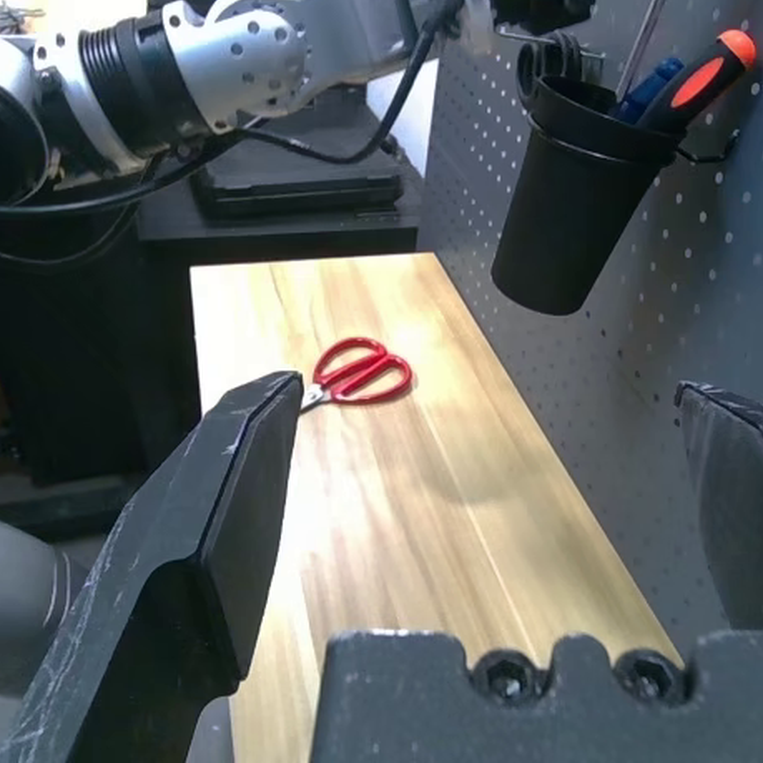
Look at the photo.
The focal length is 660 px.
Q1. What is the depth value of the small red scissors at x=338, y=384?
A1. It's roughly 62.2 centimetres from the lens.

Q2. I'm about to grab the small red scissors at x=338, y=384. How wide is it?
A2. 9.4 centimetres, roughly.

